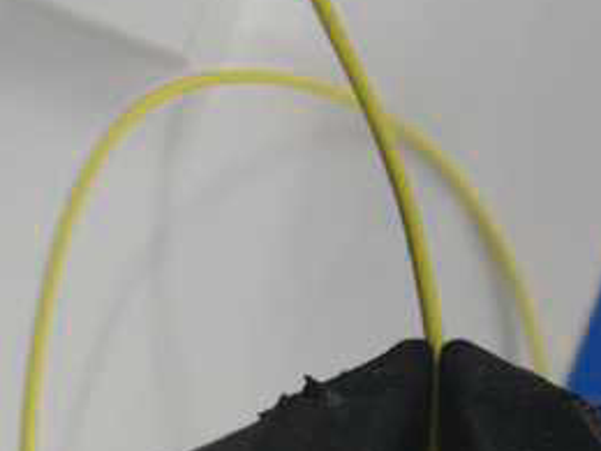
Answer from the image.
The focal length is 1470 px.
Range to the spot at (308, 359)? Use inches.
11 inches.
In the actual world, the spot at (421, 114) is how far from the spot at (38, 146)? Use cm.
7 centimetres.
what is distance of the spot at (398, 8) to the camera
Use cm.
28 centimetres.
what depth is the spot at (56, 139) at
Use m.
0.27 metres.
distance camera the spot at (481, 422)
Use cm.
12 centimetres.
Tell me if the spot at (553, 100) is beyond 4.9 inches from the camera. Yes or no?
Yes.
